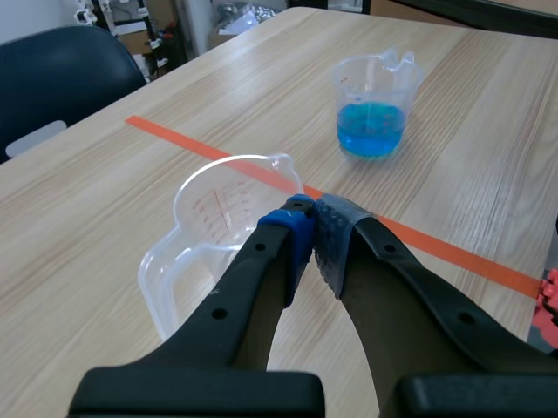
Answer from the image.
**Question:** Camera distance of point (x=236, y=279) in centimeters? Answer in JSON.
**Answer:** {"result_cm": 7.2}

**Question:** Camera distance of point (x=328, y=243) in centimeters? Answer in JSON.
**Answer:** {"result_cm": 10.9}

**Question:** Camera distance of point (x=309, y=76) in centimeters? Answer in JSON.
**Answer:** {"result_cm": 56.1}

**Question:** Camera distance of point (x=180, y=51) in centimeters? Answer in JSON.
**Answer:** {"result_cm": 218.3}

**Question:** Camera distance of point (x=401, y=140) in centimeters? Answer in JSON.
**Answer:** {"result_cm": 42.2}

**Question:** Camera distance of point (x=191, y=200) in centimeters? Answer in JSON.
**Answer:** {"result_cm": 27.0}

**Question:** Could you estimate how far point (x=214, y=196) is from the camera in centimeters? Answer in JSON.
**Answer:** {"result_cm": 28.8}

